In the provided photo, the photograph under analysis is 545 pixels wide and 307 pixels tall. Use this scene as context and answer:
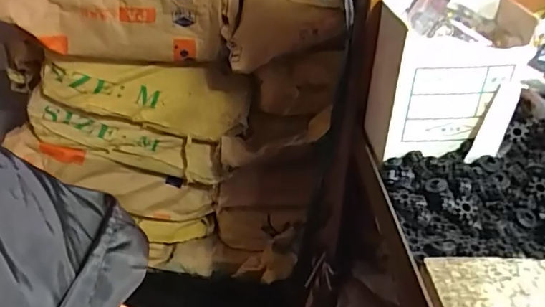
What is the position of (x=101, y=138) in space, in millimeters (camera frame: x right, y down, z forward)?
(-403, -36, 1141)

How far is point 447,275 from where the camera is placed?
1.339 feet

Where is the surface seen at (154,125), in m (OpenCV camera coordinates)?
(-0.264, -0.063, 1.091)

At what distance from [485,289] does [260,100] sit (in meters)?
0.768

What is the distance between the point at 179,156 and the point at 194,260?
345 mm

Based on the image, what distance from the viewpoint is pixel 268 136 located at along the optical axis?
1.110 meters

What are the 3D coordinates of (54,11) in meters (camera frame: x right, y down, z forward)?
(-0.432, -0.280, 0.939)

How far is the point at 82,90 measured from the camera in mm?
1036

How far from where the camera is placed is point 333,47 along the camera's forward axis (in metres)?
1.004

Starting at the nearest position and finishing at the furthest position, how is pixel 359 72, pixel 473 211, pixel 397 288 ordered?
pixel 473 211 < pixel 359 72 < pixel 397 288

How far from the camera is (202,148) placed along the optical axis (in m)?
1.125

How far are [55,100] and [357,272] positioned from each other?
74.5cm

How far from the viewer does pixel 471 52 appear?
0.480 m

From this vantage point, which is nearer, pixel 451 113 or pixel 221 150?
pixel 451 113

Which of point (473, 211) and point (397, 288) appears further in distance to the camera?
point (397, 288)

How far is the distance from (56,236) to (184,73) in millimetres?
827

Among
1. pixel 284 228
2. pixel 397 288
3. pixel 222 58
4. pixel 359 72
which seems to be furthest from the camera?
pixel 284 228

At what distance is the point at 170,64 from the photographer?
102.5 centimetres

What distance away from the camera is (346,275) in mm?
767

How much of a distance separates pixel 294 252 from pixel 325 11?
0.593 meters

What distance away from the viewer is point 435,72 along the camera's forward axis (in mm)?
487

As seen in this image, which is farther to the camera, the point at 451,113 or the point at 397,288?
the point at 397,288

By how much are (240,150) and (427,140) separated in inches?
22.68
